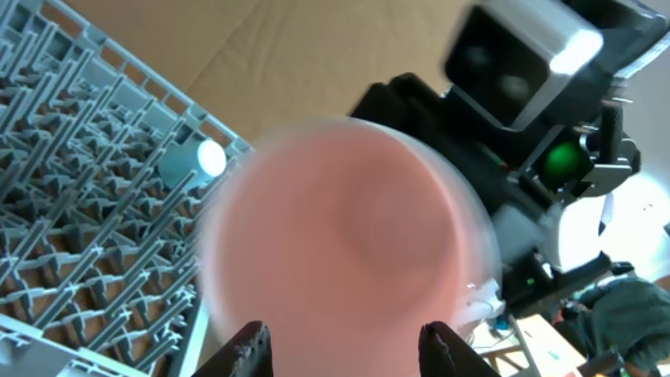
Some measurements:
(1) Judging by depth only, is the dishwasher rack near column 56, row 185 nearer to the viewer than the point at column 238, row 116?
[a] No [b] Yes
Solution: b
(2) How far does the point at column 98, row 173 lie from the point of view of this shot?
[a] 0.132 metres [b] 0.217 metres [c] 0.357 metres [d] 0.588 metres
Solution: d
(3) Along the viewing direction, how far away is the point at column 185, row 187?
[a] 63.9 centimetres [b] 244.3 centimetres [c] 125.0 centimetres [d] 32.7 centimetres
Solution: a
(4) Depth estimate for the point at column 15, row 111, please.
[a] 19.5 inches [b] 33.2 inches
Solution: a
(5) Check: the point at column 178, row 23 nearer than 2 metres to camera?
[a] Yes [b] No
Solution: a
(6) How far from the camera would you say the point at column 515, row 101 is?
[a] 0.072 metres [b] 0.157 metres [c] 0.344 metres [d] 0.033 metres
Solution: b
